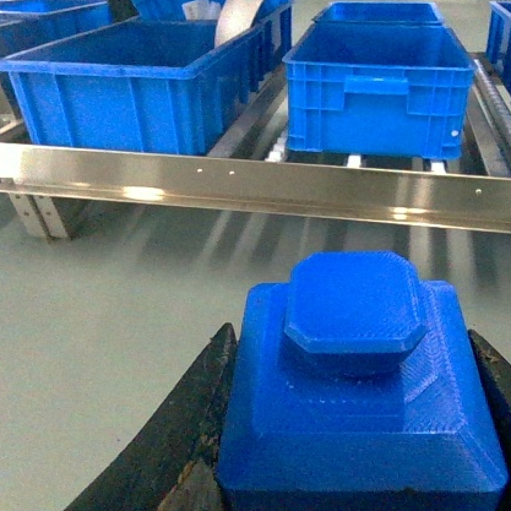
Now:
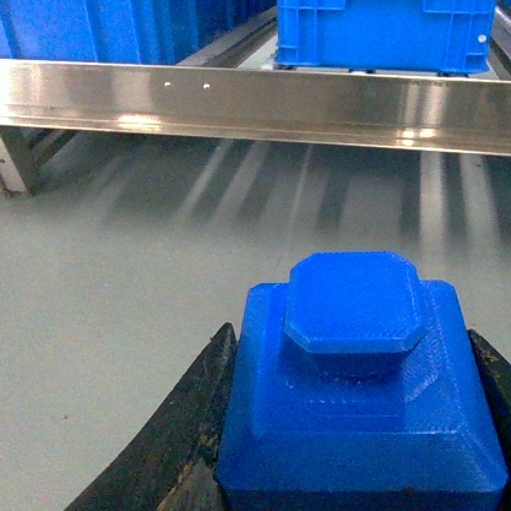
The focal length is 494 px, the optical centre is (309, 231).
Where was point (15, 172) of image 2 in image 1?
[59, 222]
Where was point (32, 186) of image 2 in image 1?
[72, 233]
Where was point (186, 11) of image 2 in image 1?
[213, 105]
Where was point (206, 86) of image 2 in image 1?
[231, 173]
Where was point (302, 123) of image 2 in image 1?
[309, 202]
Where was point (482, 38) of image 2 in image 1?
[454, 133]
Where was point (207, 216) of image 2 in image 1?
[225, 260]
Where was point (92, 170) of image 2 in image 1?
[122, 216]
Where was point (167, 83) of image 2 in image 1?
[199, 170]
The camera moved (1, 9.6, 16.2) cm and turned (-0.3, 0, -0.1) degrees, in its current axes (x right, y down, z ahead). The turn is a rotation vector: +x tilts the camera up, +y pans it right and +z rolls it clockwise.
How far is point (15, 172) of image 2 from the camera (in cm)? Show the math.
In image 1: (59, 222)
Lens distortion: small
With the camera's turn undone = (59, 222) rotated by (0.3, 0, 0.1) degrees = (59, 219)
Disparity in y = 219 - 172 = 47 px
Pixels from centre = 219 - 231 = -12 px
Depth = (focal length × move down - pixels from centre × move ahead) / disparity = (494 × 9.6 - (-12) × 16.2) / 47 = (4742.4 - (-194.4)) / 47 = 4936.8 / 47 = 105.0 cm
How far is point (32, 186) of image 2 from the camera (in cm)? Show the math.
In image 1: (72, 233)
Lens distortion: small
With the camera's turn undone = (72, 233) rotated by (0.3, 0, 0.1) degrees = (72, 230)
Disparity in y = 230 - 186 = 44 px
Pixels from centre = 230 - 231 = -1 px
Depth = (focal length × move down - pixels from centre × move ahead) / disparity = (494 × 9.6 - (-1) × 16.2) / 44 = (4742.4 - (-16.2)) / 44 = 4758.6 / 44 = 108.2 cm
